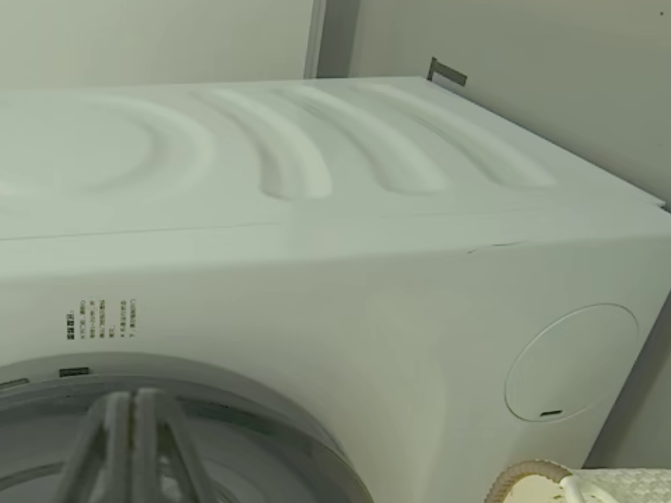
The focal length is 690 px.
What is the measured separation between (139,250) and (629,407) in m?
0.455

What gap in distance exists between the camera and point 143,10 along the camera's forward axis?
0.958m

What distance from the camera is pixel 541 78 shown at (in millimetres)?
776

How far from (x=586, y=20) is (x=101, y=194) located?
0.481m

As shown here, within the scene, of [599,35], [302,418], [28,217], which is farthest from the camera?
[599,35]

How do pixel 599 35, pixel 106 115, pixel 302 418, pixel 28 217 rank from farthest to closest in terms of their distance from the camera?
1. pixel 599 35
2. pixel 106 115
3. pixel 302 418
4. pixel 28 217

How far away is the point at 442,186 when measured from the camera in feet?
1.895

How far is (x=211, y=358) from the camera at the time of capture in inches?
18.22

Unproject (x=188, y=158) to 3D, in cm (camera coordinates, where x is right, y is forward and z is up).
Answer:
(-11.5, 55.0, 7.3)

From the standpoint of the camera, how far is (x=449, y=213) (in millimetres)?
534

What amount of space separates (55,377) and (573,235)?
14.23 inches

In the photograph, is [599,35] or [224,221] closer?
[224,221]

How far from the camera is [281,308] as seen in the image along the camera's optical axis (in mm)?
463

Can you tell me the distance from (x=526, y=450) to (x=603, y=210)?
0.659 ft

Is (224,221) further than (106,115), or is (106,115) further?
(106,115)

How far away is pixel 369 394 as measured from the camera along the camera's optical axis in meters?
0.529

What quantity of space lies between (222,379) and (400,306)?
0.425 feet

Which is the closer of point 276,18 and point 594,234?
point 594,234

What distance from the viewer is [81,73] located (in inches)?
37.49

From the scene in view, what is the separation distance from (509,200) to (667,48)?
18.7 cm

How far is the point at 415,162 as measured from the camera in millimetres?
618

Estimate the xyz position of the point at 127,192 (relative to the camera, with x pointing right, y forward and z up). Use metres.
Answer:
(-0.143, 0.476, 0.042)

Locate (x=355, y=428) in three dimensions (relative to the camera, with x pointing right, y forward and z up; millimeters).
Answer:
(15, 543, -136)
